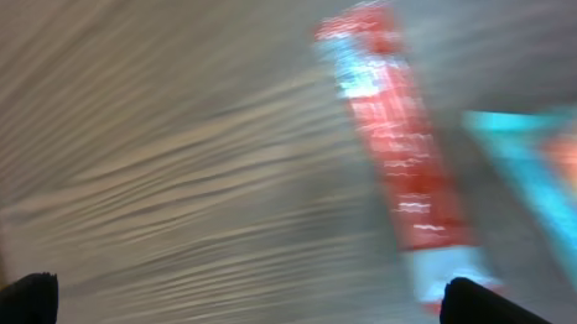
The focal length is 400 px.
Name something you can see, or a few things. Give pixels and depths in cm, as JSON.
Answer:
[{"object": "red packet", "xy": [398, 151], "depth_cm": 21.2}]

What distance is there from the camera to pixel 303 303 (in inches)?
9.35

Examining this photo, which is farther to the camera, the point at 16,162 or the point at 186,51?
the point at 16,162

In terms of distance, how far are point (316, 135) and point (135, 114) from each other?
0.122 metres

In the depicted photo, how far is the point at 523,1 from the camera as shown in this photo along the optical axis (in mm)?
189

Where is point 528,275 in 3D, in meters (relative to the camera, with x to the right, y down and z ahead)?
(0.113, 0.053, 0.202)

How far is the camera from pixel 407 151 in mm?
210

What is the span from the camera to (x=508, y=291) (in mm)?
205

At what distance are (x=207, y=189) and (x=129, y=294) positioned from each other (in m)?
0.102

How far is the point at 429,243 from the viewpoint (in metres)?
0.213

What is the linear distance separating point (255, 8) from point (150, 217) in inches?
5.90

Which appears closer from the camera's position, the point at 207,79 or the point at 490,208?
the point at 490,208

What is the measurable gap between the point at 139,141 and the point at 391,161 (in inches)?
6.27

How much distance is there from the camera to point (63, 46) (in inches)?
10.64

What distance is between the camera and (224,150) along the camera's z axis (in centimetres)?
24.1

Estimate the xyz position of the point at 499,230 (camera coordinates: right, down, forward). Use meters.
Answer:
(0.101, 0.033, 0.203)

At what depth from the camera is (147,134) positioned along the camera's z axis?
0.256 metres

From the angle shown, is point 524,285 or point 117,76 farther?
point 117,76
